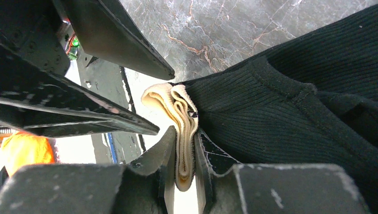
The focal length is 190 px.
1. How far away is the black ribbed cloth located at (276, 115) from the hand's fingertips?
7.8 cm
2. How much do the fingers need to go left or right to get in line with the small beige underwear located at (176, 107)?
0.6 cm left
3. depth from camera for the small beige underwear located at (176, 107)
12.7 cm
